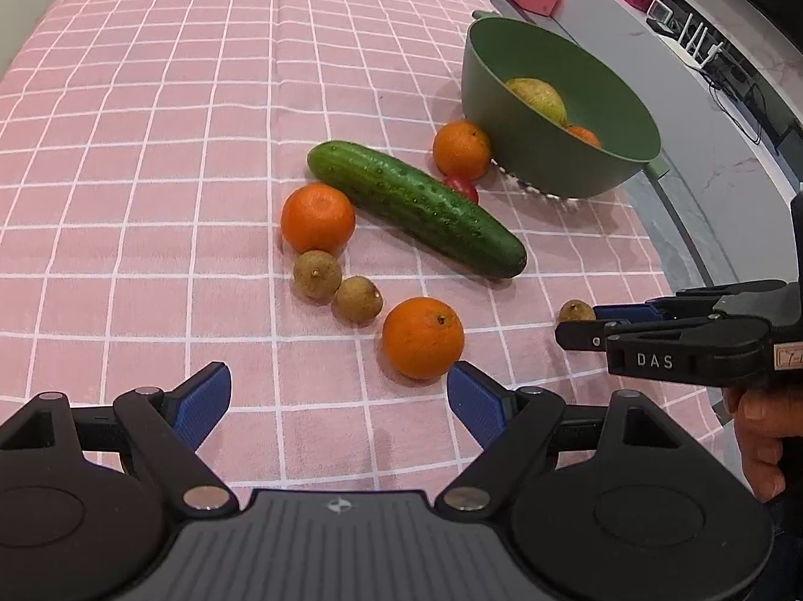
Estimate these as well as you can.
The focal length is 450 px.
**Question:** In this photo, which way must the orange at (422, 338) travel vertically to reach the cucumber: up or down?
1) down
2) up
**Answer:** 2) up

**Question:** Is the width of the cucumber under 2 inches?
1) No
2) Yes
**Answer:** 2) Yes

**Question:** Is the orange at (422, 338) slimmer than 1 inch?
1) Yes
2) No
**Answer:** 2) No

